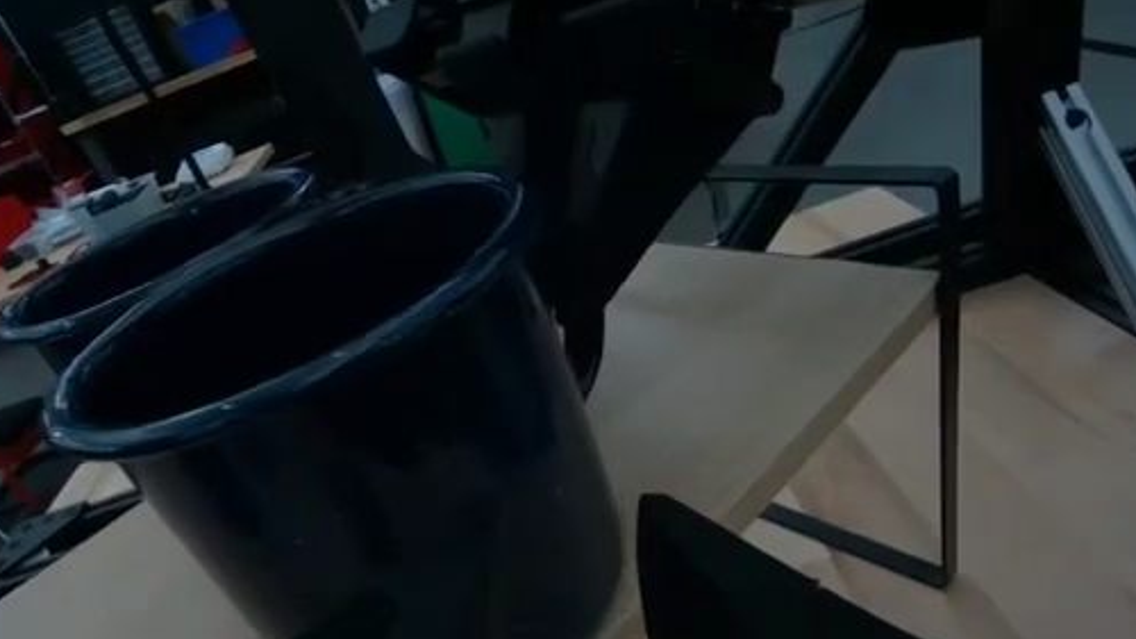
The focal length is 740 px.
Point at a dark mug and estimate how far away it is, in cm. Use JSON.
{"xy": [326, 399], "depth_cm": 10.8}
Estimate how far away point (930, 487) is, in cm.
34.6
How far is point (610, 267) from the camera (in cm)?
19.3
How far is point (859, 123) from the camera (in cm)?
39.8
